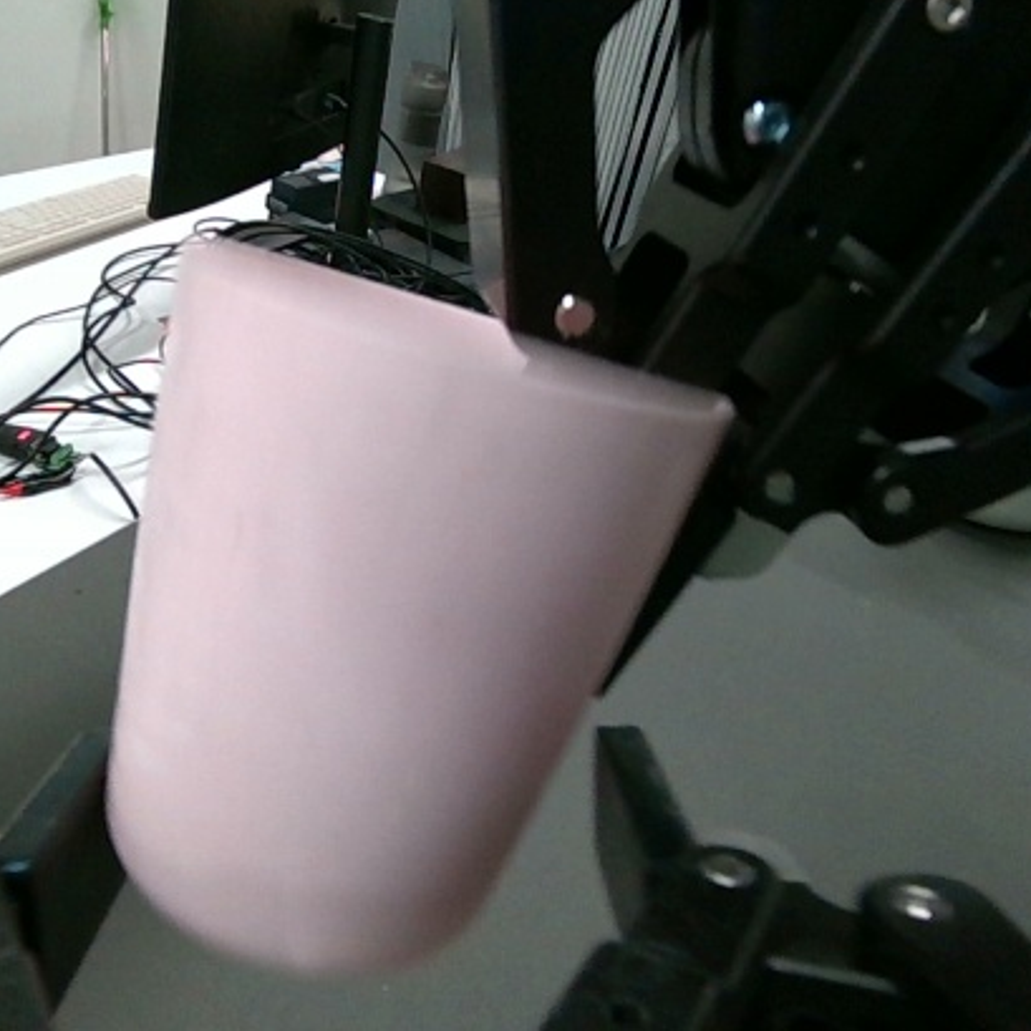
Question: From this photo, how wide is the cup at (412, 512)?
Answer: From the image, the width of the cup at (412, 512) is estimated at 5.5cm.

